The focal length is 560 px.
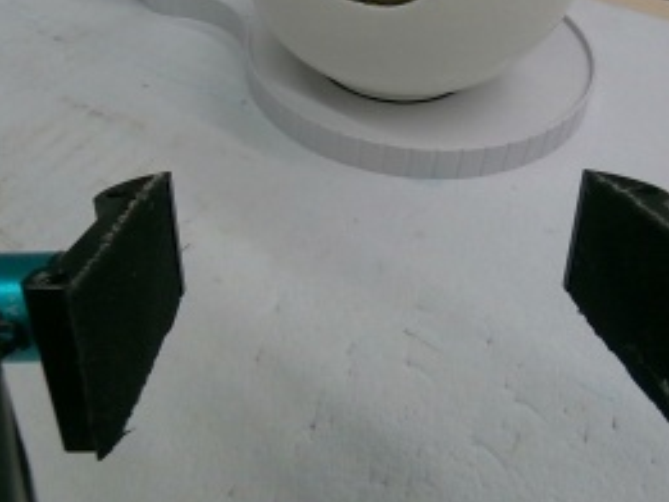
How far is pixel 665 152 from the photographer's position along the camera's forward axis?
0.240 m

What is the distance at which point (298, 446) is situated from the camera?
0.155 m

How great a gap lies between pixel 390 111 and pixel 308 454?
14.1cm

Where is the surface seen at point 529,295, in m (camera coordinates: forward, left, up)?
(0.190, -0.066, -0.015)

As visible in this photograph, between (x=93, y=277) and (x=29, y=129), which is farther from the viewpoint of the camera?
(x=29, y=129)

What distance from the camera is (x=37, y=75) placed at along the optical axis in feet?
0.863

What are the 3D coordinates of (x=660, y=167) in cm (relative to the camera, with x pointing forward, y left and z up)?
(23.5, -13.8, 3.5)

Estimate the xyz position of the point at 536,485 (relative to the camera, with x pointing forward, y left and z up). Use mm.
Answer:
(150, -54, -63)

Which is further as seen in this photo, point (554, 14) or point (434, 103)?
point (434, 103)

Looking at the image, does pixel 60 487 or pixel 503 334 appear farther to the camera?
pixel 503 334

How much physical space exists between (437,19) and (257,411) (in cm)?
13.3

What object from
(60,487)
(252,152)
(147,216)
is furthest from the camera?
(252,152)

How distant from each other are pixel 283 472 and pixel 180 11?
25.1 cm

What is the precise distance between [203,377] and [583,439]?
0.110 m

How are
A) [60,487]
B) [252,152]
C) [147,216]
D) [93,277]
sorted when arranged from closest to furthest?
[93,277] < [147,216] < [60,487] < [252,152]

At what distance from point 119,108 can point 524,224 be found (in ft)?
0.592

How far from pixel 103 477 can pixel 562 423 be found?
127 mm

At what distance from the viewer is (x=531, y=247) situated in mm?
204

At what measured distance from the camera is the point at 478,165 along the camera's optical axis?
0.223 meters

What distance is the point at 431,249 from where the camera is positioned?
0.660 ft

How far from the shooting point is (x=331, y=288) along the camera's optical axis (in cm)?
18.9

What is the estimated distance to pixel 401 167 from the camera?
0.223 meters

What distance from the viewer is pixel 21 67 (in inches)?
10.52
